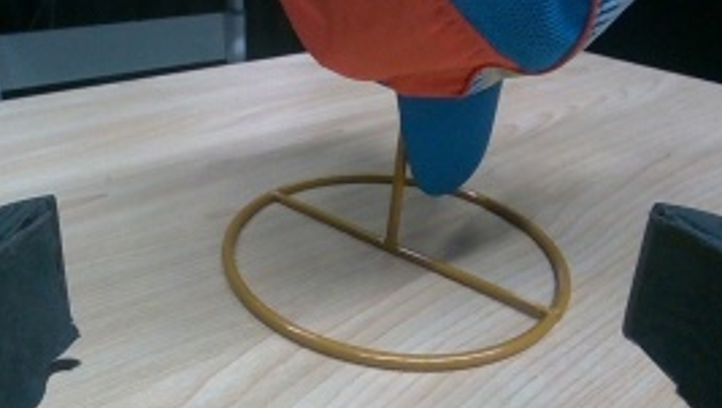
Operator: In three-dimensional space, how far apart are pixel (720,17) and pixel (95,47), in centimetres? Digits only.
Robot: 153.7
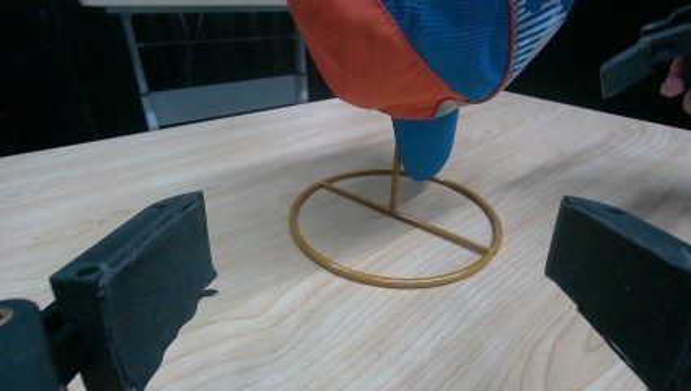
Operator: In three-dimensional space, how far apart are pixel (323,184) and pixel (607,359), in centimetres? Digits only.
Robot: 22.7
